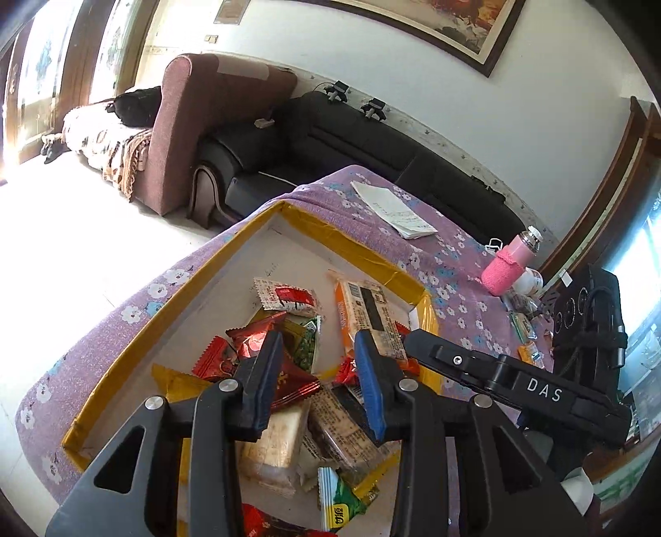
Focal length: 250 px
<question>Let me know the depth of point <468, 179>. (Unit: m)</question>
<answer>~1.375m.</answer>
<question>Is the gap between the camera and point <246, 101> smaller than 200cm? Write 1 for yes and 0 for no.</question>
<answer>1</answer>
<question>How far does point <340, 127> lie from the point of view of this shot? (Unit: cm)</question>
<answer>~137.3cm.</answer>
